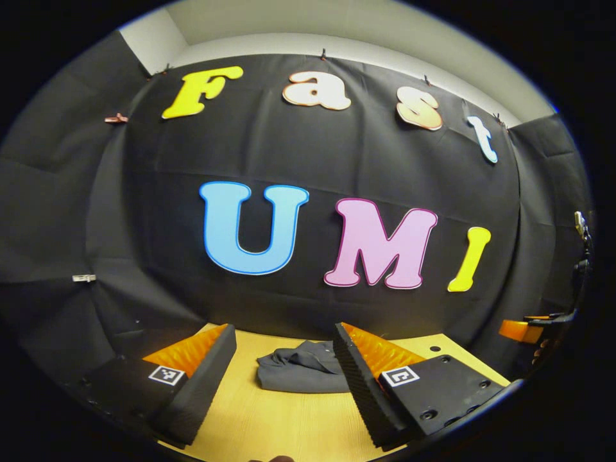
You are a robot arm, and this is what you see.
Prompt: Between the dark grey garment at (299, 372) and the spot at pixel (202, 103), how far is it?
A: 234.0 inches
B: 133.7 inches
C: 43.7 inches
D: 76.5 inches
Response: C: 43.7 inches

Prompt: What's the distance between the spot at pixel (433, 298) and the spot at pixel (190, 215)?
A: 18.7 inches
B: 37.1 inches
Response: B: 37.1 inches

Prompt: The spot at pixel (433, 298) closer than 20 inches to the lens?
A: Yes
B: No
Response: B: No

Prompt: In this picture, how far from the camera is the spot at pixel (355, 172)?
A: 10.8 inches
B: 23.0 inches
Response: B: 23.0 inches

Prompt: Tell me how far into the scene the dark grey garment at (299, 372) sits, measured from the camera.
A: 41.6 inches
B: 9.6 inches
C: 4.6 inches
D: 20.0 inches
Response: D: 20.0 inches

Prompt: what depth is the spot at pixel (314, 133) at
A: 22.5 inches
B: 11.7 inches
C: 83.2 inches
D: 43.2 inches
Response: A: 22.5 inches

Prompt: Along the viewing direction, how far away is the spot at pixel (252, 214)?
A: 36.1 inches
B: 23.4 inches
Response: B: 23.4 inches

